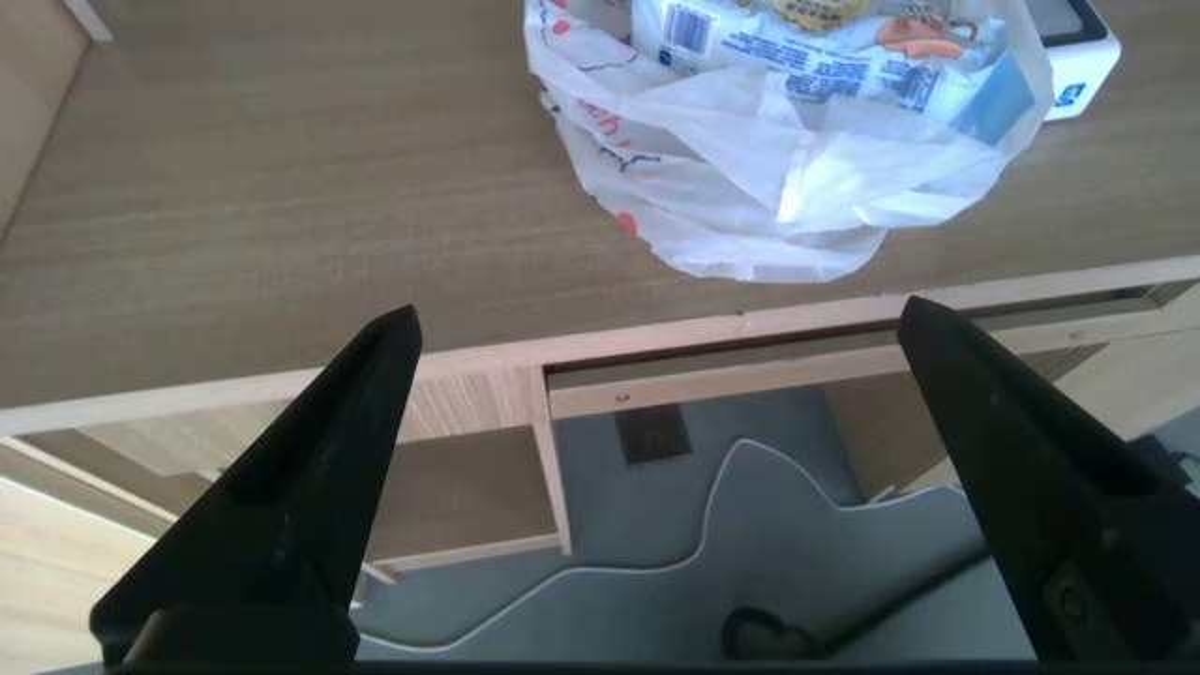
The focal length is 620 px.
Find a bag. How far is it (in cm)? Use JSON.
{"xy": [764, 184], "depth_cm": 32.2}
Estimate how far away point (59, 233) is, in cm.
37.6
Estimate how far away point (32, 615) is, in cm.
57.6
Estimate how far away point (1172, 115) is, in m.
0.470
